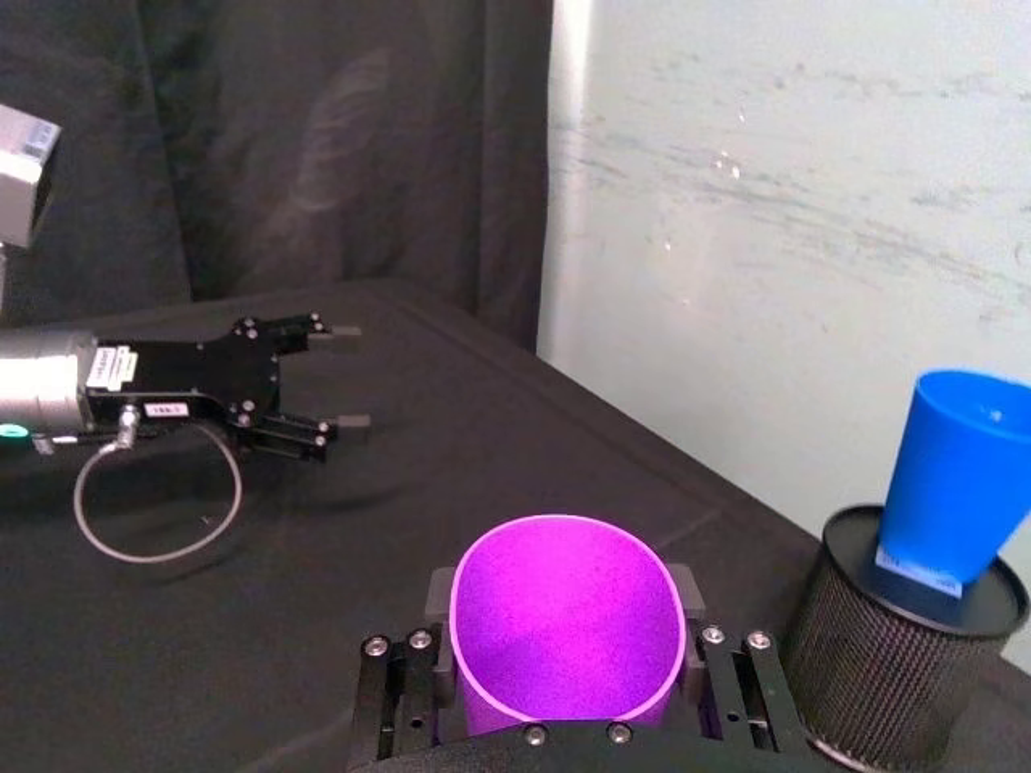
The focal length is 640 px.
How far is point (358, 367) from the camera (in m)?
0.636
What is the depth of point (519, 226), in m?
0.938
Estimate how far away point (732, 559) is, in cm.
42.4
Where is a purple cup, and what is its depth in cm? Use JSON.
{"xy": [567, 612], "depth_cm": 16.9}
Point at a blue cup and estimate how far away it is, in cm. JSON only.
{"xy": [960, 482], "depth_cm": 25.6}
